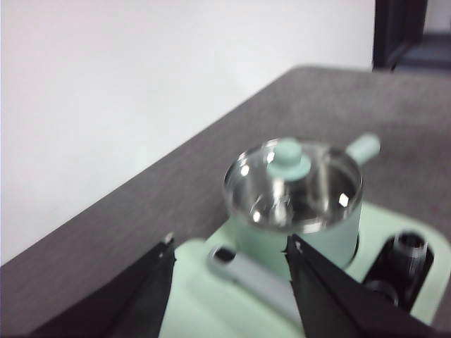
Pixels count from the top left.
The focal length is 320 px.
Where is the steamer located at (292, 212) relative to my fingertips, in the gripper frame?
0.082m to the right, 0.133m down and 0.276m forward
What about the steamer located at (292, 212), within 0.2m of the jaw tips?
no
